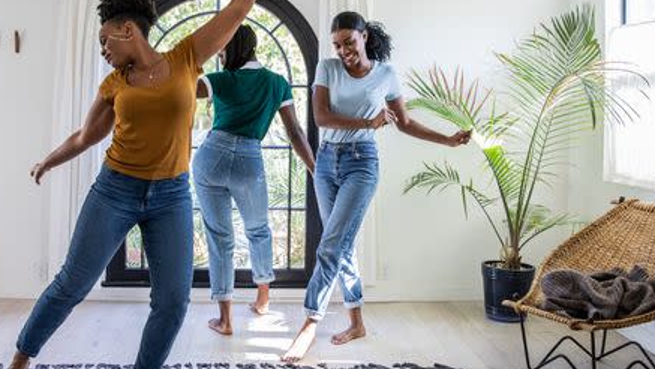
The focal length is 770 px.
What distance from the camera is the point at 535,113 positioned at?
4639 millimetres

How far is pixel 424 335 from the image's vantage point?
3.92m

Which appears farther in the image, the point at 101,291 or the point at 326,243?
the point at 101,291

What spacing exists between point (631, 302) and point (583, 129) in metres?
1.48

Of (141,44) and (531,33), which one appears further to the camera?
(531,33)

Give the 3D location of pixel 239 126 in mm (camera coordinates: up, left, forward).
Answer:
(269, 413, 3558)

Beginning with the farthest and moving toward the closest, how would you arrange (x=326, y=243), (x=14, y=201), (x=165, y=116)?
1. (x=14, y=201)
2. (x=326, y=243)
3. (x=165, y=116)

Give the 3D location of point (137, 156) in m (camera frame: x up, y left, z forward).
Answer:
(0.09, 0.63, 2.50)

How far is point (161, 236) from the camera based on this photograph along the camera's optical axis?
8.48 feet

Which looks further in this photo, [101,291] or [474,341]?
[101,291]

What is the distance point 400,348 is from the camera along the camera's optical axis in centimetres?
367

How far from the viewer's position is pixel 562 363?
3.50m

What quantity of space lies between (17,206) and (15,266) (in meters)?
0.36

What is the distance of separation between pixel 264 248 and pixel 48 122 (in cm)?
160

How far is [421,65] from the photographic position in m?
4.60

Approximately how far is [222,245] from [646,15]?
2.44 m

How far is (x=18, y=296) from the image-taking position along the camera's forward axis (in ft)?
14.8

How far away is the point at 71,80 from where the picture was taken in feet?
14.2

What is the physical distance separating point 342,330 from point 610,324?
1427mm

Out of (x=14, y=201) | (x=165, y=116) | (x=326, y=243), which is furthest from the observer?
(x=14, y=201)

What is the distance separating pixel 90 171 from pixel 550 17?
2.86 metres

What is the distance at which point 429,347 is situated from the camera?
3.71m

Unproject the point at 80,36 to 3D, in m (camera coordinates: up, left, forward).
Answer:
(0.85, 1.43, 4.33)
